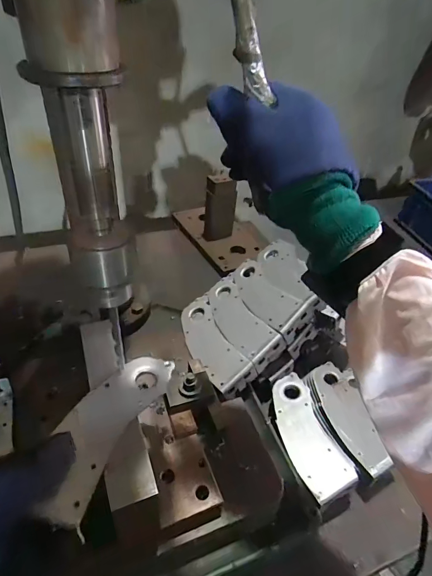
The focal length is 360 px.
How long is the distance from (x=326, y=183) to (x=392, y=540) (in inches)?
18.66

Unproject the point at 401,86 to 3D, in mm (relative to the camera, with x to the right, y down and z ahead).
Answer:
(654, -714, 1271)

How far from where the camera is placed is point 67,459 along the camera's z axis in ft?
1.038

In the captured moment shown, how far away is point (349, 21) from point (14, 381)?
1.274m

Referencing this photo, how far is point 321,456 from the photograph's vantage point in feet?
1.566

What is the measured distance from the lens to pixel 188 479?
402mm

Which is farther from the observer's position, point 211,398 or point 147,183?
point 147,183

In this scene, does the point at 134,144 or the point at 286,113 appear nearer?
the point at 286,113

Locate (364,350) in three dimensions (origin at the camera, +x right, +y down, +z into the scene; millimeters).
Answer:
(111, 47, 268)

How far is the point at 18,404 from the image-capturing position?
0.469 meters

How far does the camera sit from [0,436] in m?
0.437

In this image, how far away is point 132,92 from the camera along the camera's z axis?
106.1cm

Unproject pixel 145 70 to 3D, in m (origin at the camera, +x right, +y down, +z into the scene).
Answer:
(-0.201, -0.624, 1.032)

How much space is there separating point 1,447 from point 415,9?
4.686ft

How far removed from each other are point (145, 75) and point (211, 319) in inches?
32.40

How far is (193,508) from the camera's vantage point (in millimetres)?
378

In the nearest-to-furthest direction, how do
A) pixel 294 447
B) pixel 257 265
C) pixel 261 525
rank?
pixel 261 525 → pixel 294 447 → pixel 257 265

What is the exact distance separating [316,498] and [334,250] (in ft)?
1.127

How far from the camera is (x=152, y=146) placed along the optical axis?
118.1 centimetres

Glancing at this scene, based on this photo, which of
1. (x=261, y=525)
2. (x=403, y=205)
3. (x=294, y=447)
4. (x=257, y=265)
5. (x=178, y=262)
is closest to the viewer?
(x=261, y=525)

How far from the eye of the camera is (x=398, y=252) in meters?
0.253

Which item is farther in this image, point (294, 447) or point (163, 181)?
point (163, 181)

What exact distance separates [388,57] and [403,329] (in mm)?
1241
